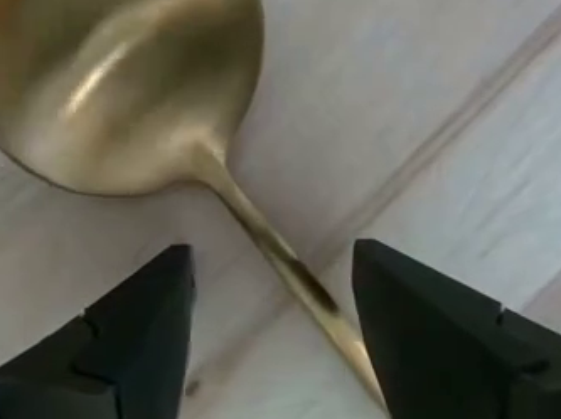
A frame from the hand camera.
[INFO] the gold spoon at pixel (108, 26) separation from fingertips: 0.05 m
